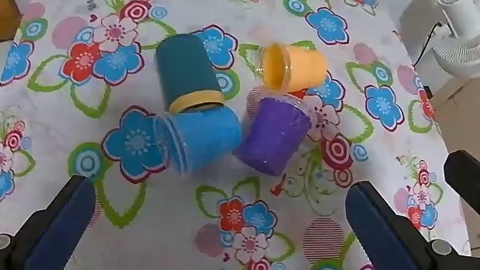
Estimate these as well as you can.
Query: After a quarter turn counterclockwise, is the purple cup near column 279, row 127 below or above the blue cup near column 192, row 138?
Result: above
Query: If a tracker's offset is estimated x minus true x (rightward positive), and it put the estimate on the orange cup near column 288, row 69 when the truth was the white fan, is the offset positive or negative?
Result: negative
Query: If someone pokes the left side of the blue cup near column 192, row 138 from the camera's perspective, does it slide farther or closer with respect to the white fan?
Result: closer
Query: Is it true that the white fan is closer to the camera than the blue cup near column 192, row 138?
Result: no
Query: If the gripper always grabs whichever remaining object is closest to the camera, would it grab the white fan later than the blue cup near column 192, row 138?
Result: yes
